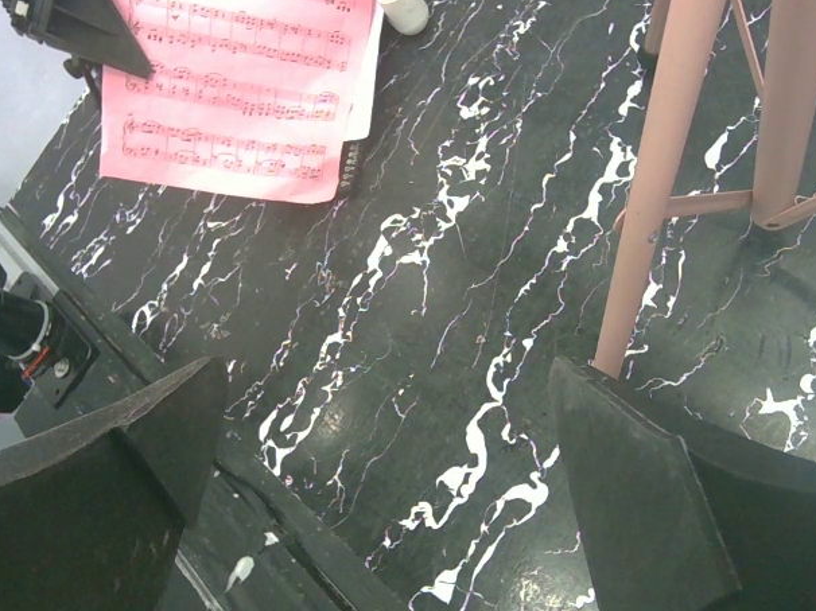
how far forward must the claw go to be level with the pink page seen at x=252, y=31 about 40.4 centimetres
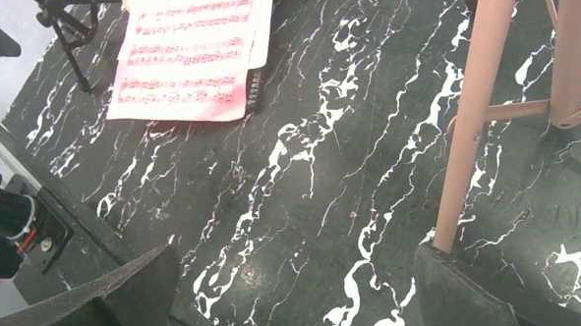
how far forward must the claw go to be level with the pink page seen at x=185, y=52 about 39.4 centimetres
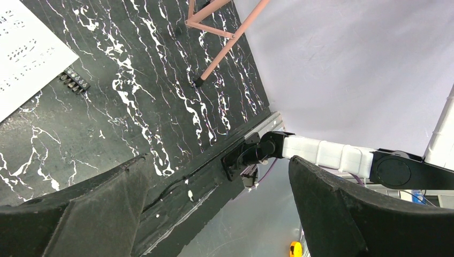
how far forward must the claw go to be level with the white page about 20.1 centimetres
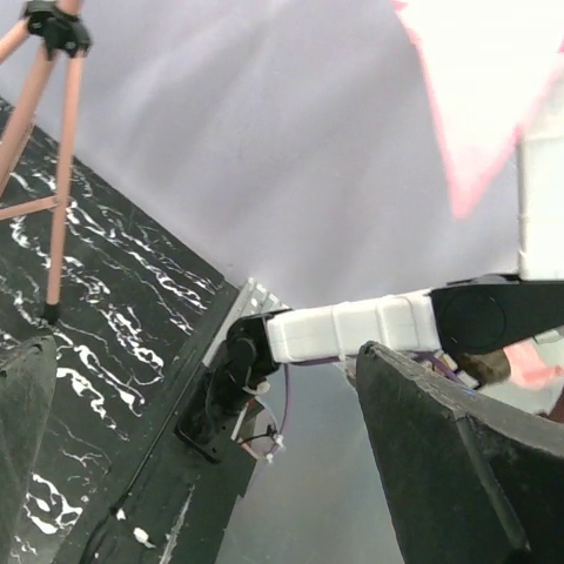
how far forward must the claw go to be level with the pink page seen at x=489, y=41 about 31.6 centimetres
